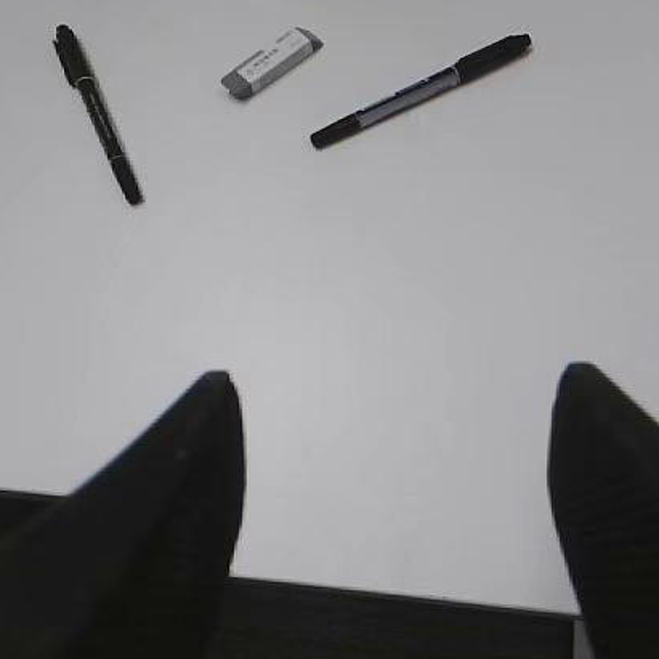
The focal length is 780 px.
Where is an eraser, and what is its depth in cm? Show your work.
Position in the image: (273, 64)
Edges: (228, 92), (313, 34)
Span in the image = √((313 - 228)² + (92 - 34)²) = 103 px
Physical span ≈ 6.0 cm
Depth = focal length · physical span / span in the image = 780 · 6.0 / 103 = 45.4 cm
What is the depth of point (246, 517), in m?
0.328
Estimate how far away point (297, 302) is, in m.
0.377
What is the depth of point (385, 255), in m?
0.387
